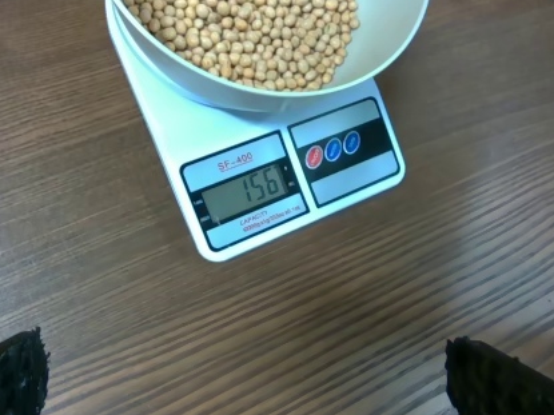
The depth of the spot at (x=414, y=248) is 0.31 m.
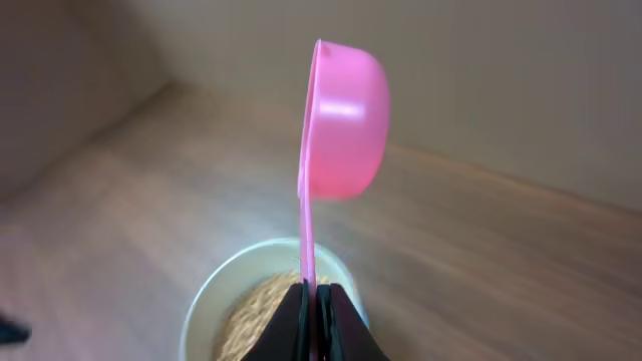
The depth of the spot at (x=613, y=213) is 0.39 m.
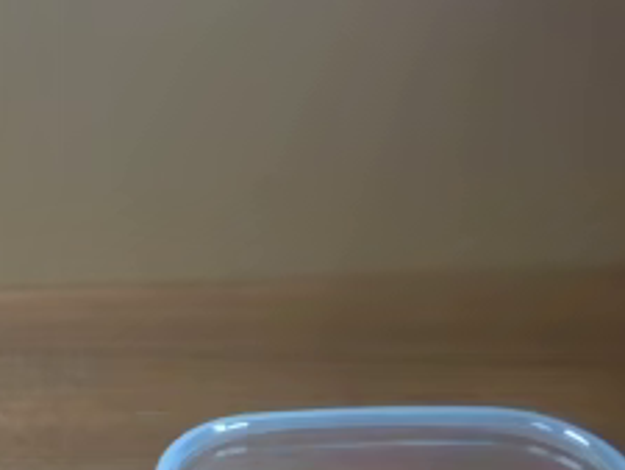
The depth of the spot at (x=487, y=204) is 0.65 m.
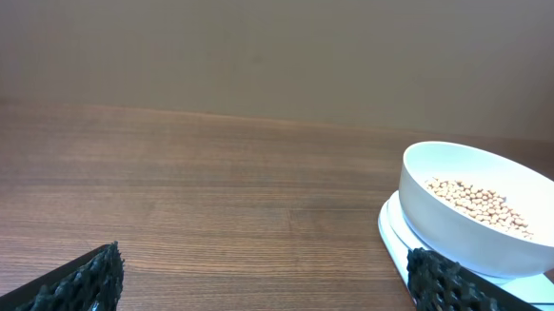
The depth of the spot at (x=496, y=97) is 0.65 m.
